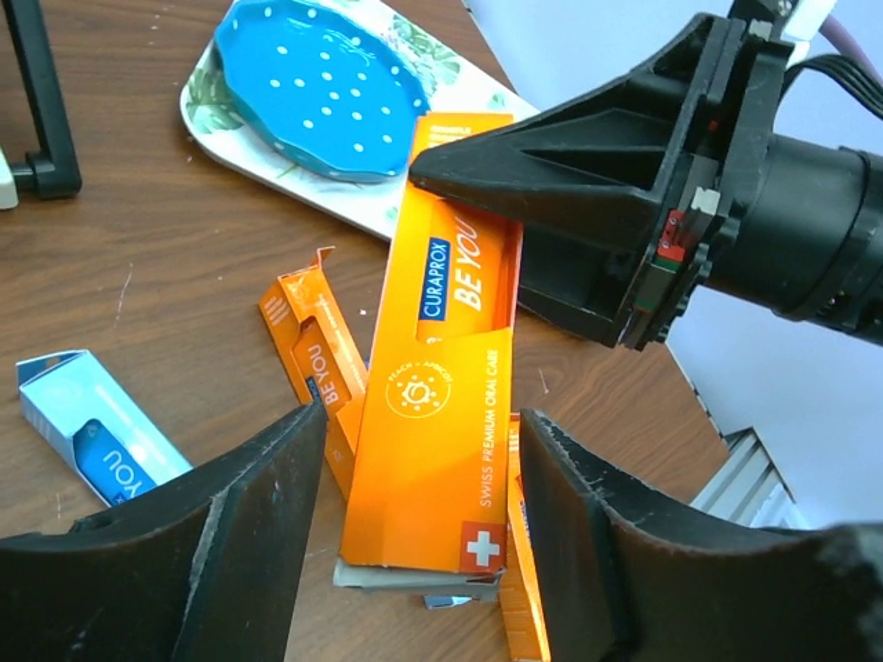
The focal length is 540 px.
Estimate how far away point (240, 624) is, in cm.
8.7
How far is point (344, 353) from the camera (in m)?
0.342
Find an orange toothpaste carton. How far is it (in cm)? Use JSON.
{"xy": [519, 586], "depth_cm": 35.8}
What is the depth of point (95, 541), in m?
0.063
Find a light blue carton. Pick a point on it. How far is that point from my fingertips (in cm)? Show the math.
Where the fingertips would meet: at (420, 424), depth ≈ 14.8 cm
Light blue carton: at (75, 403), depth ≈ 25.1 cm
Forward = object depth − fingertip depth = 25.1 − 14.8 = 10.3 cm
Right of the fingertips ≈ -16.9 cm
Down from the fingertips ≈ 0.8 cm
Distance = √(forward² + right² + down²) = √(10.3² + (-16.9)² + 0.8²) = 19.8 cm
